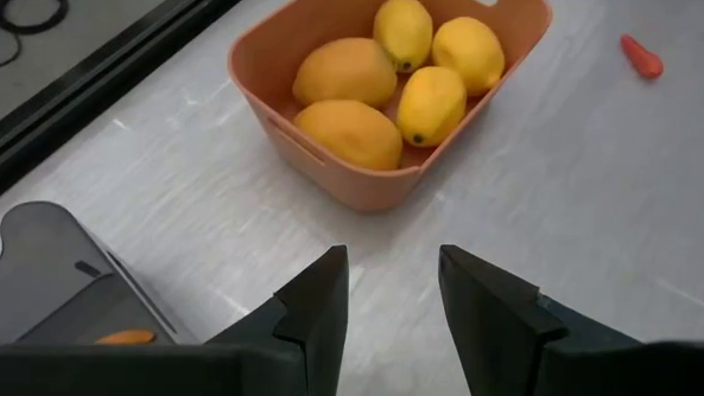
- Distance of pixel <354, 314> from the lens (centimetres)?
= 24.8
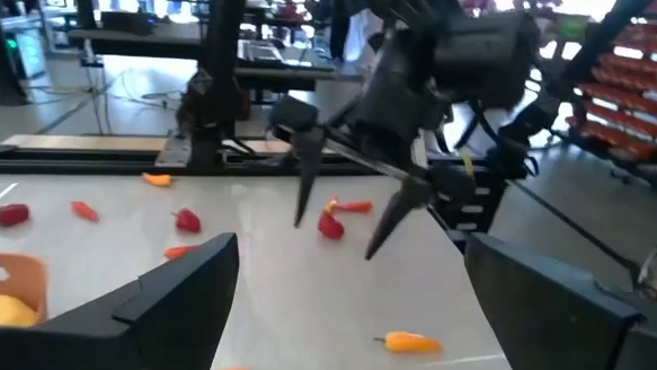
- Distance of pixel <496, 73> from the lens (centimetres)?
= 28.3
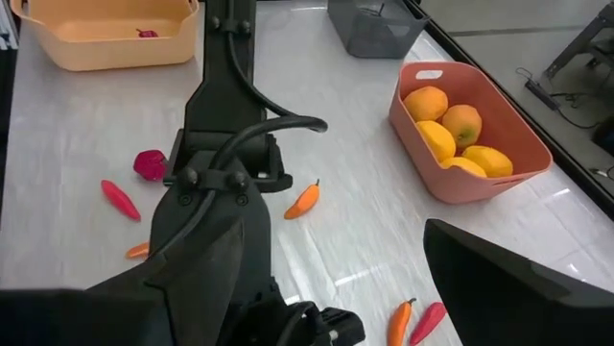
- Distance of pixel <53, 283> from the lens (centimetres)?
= 27.0
